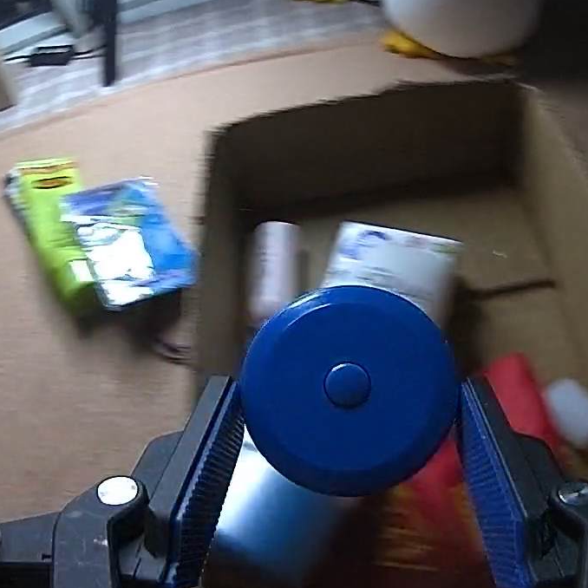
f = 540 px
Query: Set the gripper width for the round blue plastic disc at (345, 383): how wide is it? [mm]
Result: 43 mm
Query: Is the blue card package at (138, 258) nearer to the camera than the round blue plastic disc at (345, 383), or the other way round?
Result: the round blue plastic disc
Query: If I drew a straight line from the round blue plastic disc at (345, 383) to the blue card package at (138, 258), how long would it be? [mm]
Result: 205 mm
